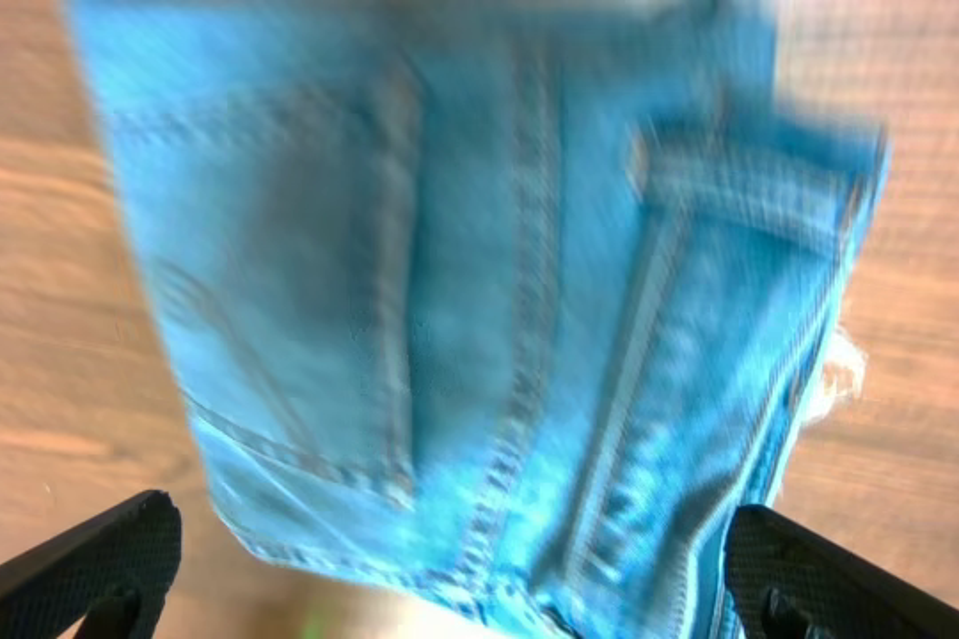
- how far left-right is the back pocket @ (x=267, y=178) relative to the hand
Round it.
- That's 7 cm to the left.
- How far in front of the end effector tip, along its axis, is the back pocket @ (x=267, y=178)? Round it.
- Still 15 cm.
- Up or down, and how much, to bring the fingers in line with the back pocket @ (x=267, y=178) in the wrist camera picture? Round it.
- Target offset 2 cm up.
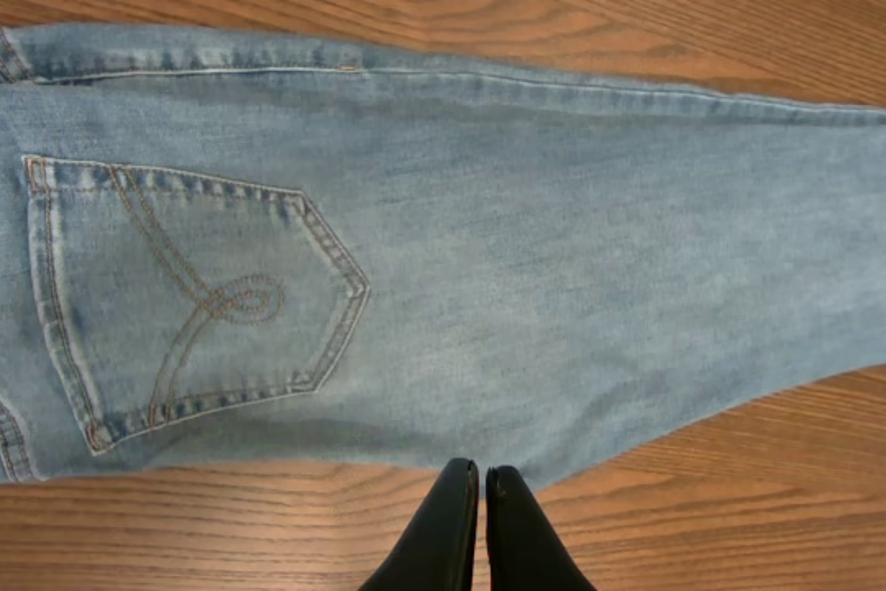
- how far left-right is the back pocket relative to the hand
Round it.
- That's 15 cm to the left.
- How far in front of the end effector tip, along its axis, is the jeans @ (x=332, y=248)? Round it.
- Still 21 cm.
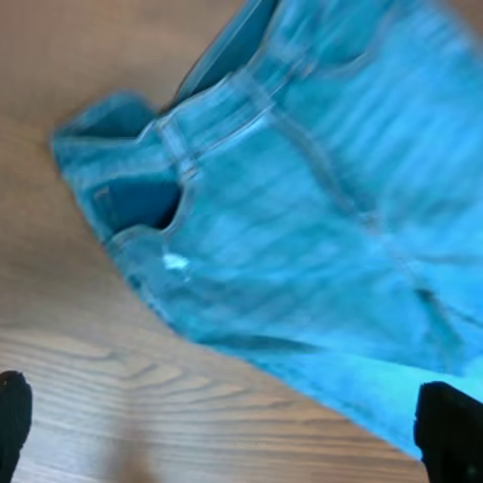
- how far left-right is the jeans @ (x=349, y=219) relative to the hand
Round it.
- That's 11 cm to the right.
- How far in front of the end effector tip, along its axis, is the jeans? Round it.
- Still 30 cm.
